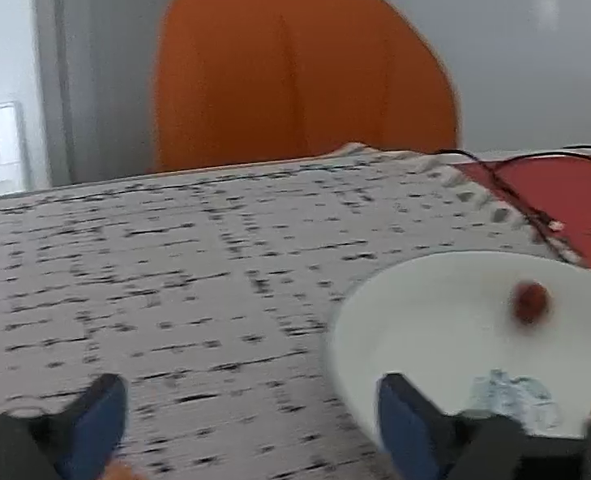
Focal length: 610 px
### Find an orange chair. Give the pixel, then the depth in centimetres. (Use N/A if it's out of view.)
(302,75), 86.2 cm

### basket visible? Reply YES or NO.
NO

